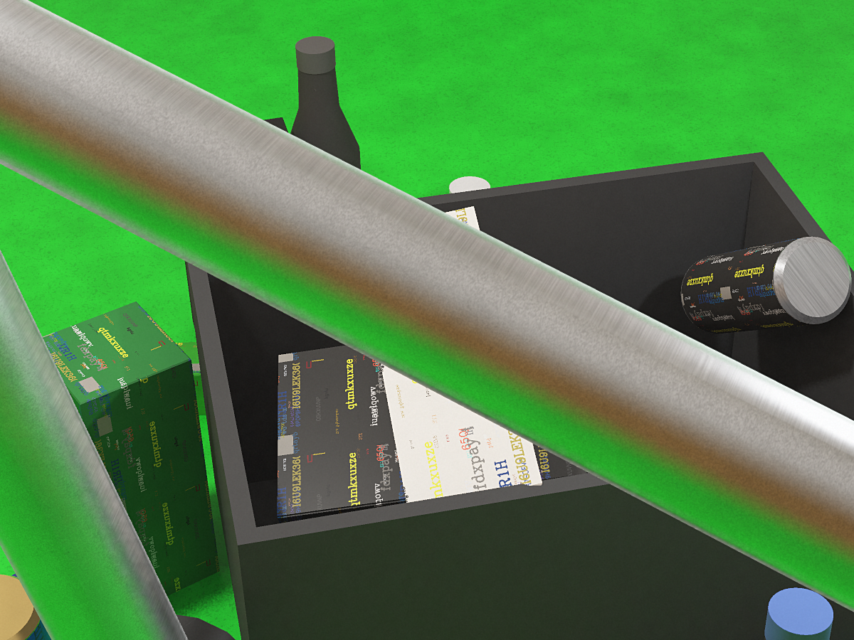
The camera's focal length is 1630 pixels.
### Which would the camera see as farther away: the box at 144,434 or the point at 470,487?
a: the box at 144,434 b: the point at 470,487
a

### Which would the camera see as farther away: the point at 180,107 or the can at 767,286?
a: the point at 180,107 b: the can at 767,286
b

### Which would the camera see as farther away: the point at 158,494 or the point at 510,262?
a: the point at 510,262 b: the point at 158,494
b

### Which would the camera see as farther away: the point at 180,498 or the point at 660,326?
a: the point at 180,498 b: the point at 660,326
a

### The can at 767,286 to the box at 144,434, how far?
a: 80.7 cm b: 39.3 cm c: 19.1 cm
b

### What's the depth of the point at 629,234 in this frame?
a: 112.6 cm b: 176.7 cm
a

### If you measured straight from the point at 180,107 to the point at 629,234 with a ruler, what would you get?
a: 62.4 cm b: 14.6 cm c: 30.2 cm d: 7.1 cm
a

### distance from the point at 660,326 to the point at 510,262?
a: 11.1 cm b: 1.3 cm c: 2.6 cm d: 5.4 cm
d

